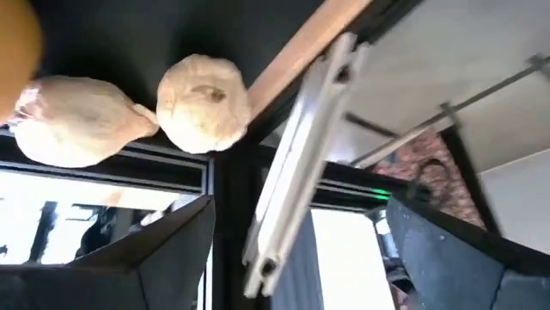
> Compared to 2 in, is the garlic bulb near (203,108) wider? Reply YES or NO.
NO
